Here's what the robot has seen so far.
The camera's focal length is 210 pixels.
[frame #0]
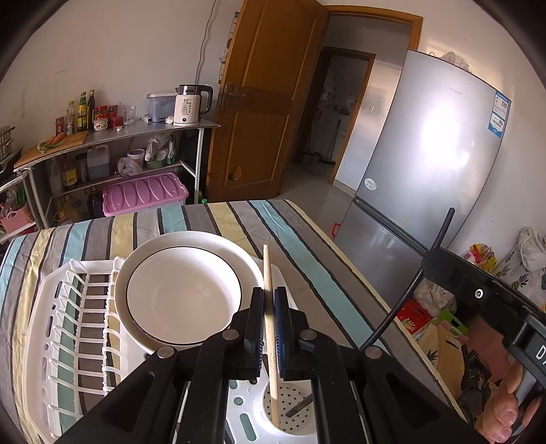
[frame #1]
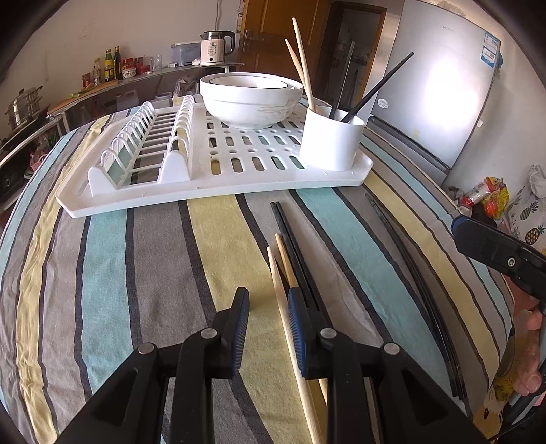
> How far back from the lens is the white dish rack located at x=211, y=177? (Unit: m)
0.19 m
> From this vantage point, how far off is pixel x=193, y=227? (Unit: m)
0.16 m
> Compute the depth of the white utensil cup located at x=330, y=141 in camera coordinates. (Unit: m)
0.20 m
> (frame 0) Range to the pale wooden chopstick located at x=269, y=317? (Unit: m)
0.11 m
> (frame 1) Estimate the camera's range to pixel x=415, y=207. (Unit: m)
0.23 m
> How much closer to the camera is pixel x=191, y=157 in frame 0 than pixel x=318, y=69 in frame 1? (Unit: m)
1.03 m
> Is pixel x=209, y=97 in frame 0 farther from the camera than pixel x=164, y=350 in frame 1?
Yes
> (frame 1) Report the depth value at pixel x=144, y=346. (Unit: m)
0.07 m
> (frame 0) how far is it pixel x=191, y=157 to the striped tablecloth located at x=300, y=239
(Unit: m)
1.15 m
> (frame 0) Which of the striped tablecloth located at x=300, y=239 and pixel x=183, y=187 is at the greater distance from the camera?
Pixel x=183, y=187
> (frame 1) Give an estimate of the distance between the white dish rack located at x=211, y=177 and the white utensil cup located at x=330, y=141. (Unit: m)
0.13 m
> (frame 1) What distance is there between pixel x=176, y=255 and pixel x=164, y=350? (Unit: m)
0.08 m
